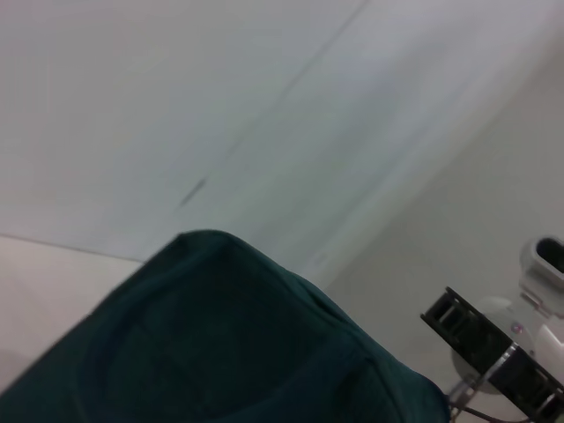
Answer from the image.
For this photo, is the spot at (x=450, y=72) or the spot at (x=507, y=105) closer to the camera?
spot at (x=450, y=72)
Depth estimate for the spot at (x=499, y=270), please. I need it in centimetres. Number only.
166
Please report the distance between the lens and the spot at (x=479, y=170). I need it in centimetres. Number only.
170
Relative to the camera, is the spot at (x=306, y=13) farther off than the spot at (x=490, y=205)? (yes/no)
no
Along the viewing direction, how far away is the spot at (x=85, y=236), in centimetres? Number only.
61
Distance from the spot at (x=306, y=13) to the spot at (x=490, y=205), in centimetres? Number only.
126
